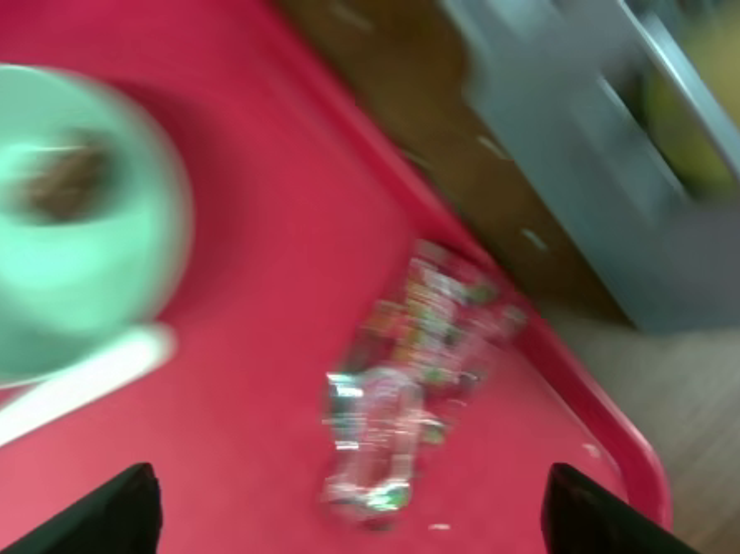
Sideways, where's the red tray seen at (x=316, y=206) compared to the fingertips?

1.9 centimetres to the left

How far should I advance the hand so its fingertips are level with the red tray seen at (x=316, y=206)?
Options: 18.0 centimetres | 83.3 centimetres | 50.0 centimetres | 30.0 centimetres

18.0 centimetres

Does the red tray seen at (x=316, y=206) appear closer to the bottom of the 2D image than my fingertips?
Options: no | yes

no

